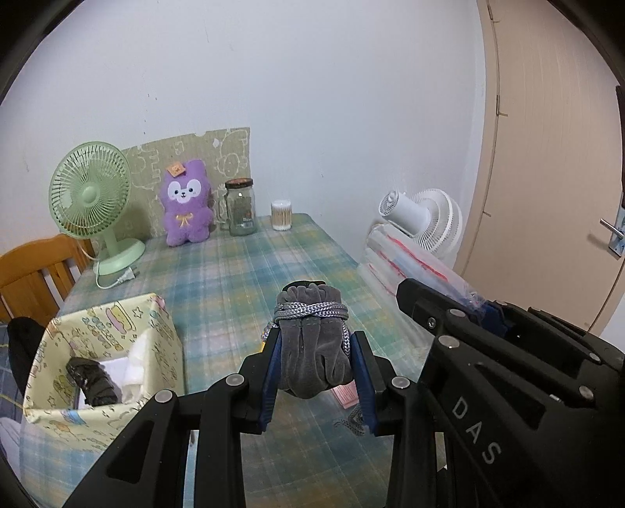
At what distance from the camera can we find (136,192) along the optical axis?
51.9 centimetres

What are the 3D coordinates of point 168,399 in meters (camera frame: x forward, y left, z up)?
(0.061, 0.049, -0.042)

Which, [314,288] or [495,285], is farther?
[495,285]

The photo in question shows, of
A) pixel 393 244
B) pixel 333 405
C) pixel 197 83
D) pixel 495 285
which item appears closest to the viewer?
pixel 393 244

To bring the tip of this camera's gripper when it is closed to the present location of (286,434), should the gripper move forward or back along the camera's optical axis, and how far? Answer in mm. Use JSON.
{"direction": "forward", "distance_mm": 78}

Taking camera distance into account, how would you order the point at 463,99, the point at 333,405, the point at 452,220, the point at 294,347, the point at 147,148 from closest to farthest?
the point at 294,347
the point at 333,405
the point at 147,148
the point at 452,220
the point at 463,99

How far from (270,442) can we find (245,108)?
2.361ft

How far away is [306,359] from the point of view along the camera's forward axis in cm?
10.9

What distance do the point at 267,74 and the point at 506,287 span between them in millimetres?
1280

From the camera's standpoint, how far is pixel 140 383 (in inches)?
6.91

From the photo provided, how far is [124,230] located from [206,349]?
0.550m

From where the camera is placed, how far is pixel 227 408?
0.205 feet

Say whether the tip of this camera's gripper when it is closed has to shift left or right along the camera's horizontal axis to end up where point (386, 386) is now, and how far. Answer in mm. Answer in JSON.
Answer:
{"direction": "right", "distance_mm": 25}

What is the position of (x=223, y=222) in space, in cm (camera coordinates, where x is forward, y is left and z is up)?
(66.9, 27.1, 15.0)

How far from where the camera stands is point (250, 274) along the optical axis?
45.3 cm

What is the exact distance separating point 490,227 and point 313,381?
1210mm

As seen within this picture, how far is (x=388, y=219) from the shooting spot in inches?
27.87

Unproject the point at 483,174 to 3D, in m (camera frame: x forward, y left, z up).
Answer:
(0.874, -0.811, 0.477)

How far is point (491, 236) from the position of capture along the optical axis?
3.047 feet

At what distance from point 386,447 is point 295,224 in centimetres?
58.0

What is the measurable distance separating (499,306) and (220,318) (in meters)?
0.356

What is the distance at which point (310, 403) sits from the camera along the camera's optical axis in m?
0.242

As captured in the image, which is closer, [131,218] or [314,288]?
[314,288]

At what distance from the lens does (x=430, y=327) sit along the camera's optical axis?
0.313ft

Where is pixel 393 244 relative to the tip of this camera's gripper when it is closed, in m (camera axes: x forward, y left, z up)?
(0.030, -0.055, 0.055)

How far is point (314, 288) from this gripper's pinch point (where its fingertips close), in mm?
26

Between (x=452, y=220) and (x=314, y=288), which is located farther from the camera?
(x=452, y=220)
